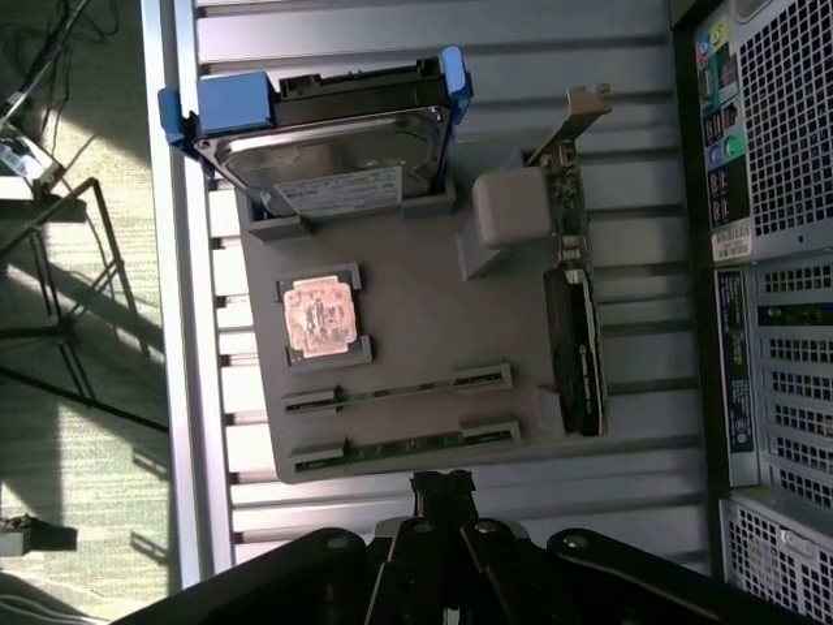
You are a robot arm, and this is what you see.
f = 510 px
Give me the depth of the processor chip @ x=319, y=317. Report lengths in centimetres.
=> about 32.4 cm
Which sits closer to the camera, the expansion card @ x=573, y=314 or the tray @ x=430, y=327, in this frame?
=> the expansion card
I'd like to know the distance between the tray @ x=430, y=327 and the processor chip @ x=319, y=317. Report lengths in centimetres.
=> about 7.2 cm
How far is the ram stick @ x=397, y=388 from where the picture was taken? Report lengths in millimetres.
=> about 335 mm
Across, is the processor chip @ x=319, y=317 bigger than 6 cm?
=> no
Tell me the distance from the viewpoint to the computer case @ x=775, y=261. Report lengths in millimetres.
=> about 293 mm
